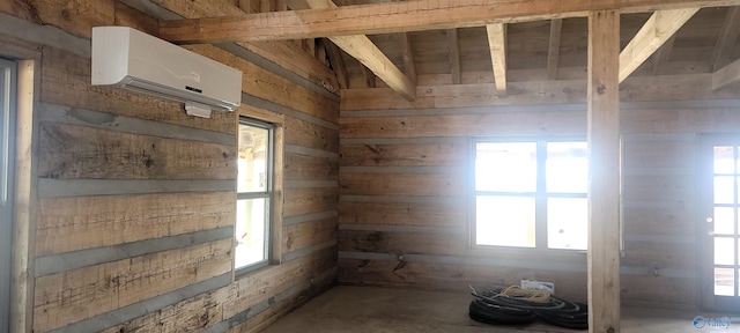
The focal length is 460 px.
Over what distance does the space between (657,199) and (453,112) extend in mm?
2268

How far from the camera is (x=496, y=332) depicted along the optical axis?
3.89 m

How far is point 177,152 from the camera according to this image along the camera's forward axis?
2859mm

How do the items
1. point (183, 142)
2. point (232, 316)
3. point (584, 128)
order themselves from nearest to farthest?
1. point (183, 142)
2. point (232, 316)
3. point (584, 128)

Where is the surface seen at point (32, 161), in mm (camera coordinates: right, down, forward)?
(-1470, -23, 1991)

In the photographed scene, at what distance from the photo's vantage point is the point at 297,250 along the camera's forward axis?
4.46m

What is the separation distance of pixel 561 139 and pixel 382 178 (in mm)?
2030

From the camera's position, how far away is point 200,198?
307cm

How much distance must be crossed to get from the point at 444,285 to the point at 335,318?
5.13 feet

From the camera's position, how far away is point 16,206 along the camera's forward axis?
6.51 feet

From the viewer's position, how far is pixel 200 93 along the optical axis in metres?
2.60

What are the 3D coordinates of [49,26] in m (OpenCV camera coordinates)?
(-1.45, -0.64, 2.07)

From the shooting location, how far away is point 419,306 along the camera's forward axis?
180 inches

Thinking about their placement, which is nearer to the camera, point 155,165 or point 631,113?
point 155,165

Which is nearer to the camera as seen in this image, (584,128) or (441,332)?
(441,332)

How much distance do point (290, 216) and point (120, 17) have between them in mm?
2325

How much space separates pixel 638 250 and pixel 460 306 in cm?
194

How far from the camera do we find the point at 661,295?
4.65 m

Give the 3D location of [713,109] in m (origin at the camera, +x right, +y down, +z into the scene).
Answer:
(3.45, -0.57, 4.57)

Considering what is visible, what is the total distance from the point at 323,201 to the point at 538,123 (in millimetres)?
2510

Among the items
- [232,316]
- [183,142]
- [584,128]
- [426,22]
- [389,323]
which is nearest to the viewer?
[426,22]

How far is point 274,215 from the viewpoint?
4121 mm

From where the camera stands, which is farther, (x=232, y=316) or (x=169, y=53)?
(x=232, y=316)
